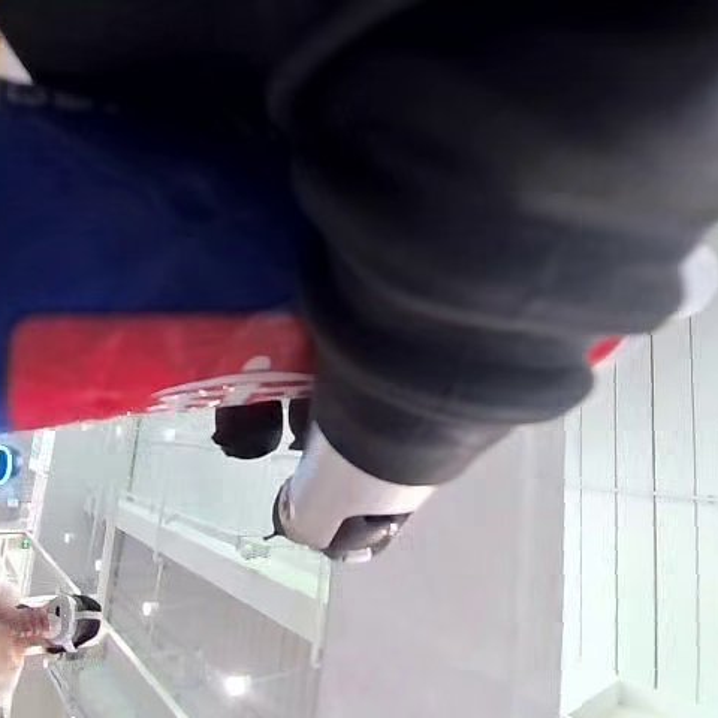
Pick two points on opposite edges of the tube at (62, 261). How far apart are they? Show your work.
Actual size ≈ 6.1 cm
Edge pixels: (62, 94), (62, 424)
Size in the image = 424 − 94 = 330 px
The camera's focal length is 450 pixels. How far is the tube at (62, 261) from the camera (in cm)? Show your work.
Depth = focal length × actual size / size in the image = 450 × 6.1 / 330 = 8.3 cm
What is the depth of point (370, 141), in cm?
6.5
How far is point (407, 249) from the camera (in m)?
0.069
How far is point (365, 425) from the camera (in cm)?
9.9
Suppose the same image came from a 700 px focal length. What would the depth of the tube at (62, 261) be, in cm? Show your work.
Depth = focal length × actual size / size in the image = 700 × 6.1 / 330 = 12.9 cm
